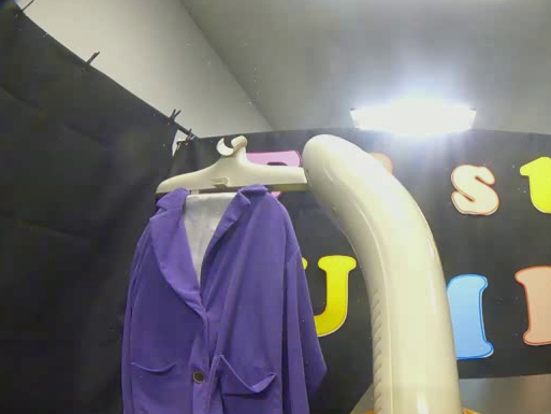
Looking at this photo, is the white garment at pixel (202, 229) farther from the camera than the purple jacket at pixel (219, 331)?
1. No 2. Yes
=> 2
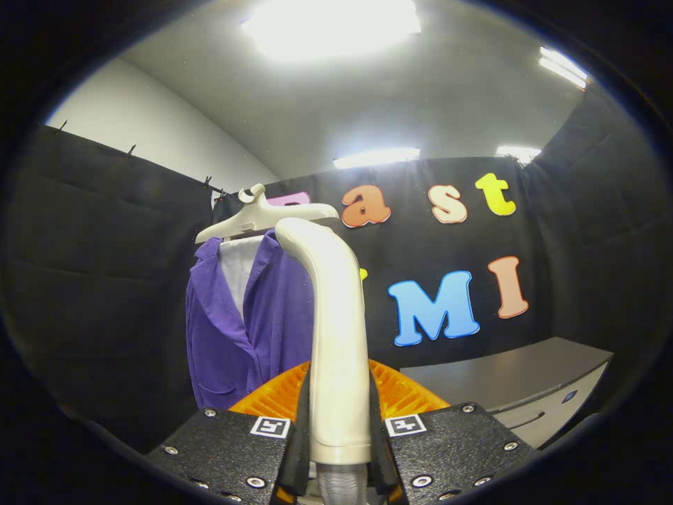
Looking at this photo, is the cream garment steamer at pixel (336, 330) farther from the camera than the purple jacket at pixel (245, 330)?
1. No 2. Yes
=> 1
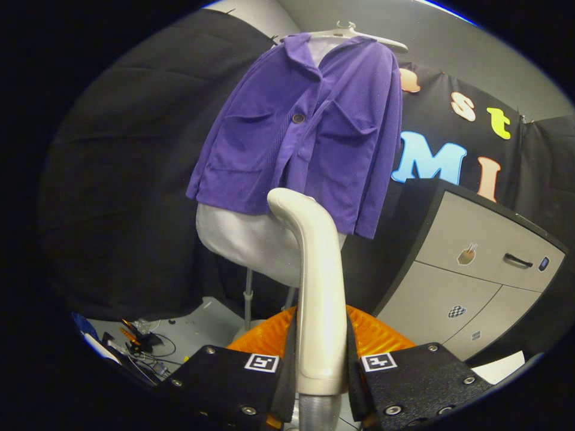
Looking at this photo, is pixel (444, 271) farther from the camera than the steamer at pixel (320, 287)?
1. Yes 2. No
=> 1
